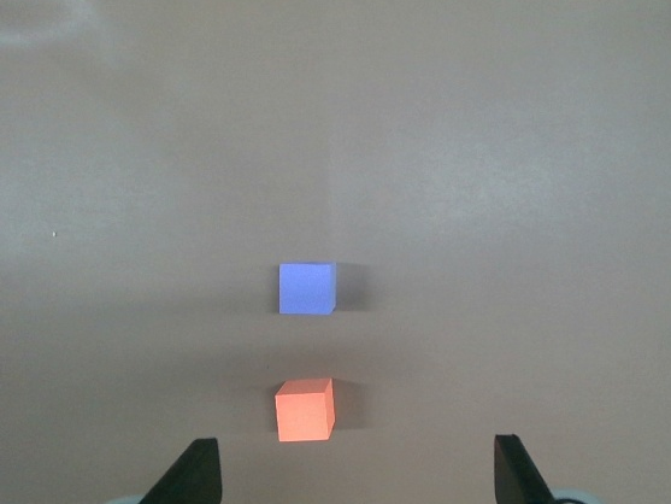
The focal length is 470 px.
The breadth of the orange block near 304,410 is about 2.9 inches.
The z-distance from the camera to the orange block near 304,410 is 22.5 inches.
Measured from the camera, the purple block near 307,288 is 21.8 inches away.
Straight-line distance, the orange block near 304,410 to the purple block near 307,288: 6.0 inches.
